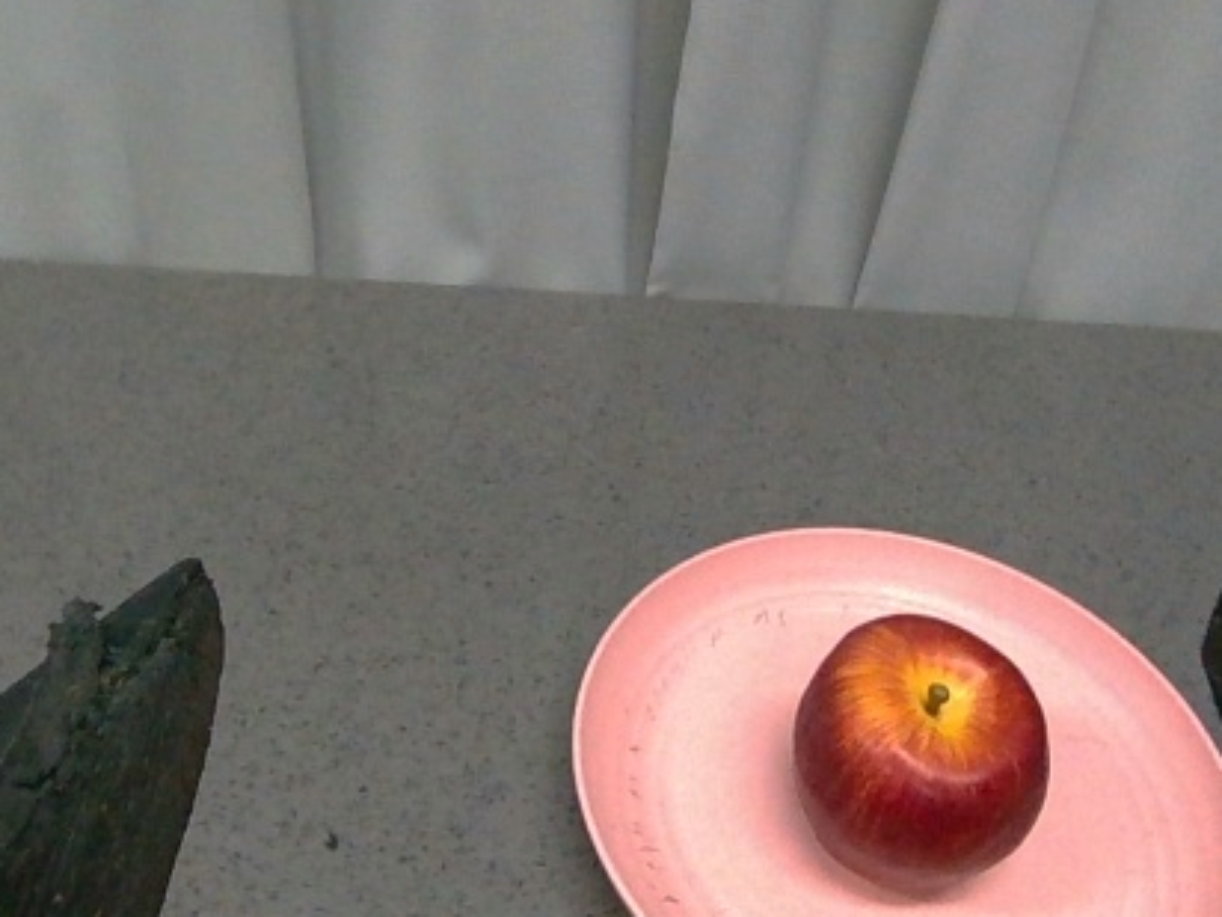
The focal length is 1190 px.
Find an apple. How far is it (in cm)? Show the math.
Pixel: (923, 755)
Edges: (801, 697), (1037, 815)
Span in pixels = sqrt((1037 - 801)^2 + (815 - 697)^2) = 264 px
True span: about 7.6 cm
Distance from the camera = focal length * true span / span in pixels = 1190 * 7.6 / 264 = 34.3 cm
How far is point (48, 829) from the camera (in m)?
0.072
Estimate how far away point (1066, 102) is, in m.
0.637
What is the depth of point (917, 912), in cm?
37.6
